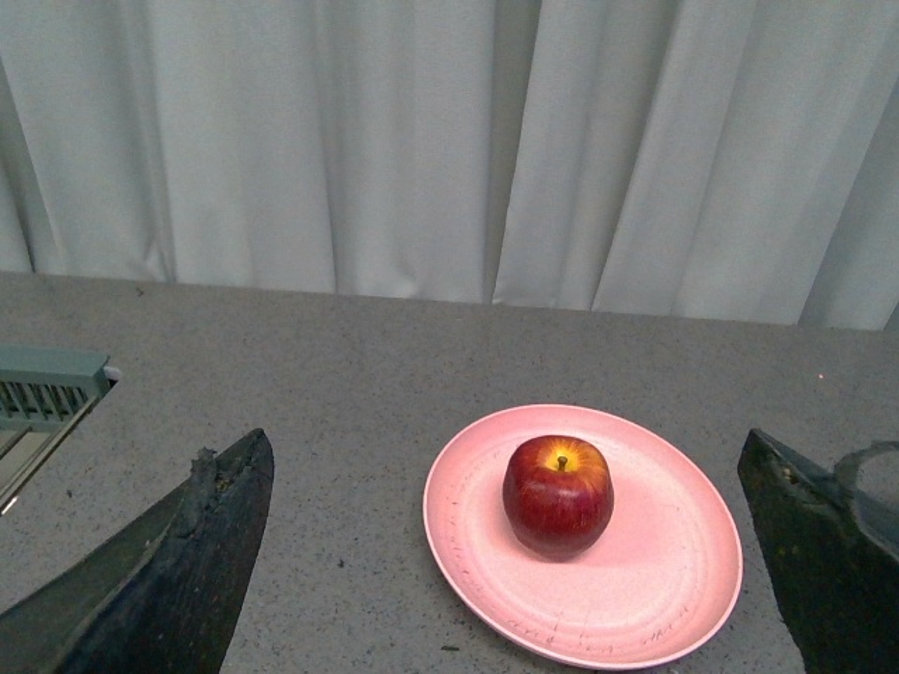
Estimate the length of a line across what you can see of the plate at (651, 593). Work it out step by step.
Real size ≈ 22.2 cm
Edge pixels: (434, 462), (731, 611)
Size in the image = √((731 − 434)² + (611 − 462)²) = 332 px
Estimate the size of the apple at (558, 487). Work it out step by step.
Real size ≈ 8.3 cm
Edge pixels: (558, 435), (558, 559)
Size in the image = 559 − 435 = 124 px
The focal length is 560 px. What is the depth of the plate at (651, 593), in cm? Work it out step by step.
Distance = focal length × real size ÷ size in the image = 560 × 22.2 ÷ 332 = 37.4 cm
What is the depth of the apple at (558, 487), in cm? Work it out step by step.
Distance = focal length × real size ÷ size in the image = 560 × 8.3 ÷ 124 = 37.5 cm
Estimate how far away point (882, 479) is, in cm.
49.1
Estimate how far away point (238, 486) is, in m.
0.083
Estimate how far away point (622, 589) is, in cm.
38.0
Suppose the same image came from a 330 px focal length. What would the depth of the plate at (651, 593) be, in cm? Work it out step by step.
Distance = focal length × real size ÷ size in the image = 330 × 22.2 ÷ 332 = 22.1 cm
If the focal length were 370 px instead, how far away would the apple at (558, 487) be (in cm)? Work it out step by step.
Distance = focal length × real size ÷ size in the image = 370 × 8.3 ÷ 124 = 24.8 cm
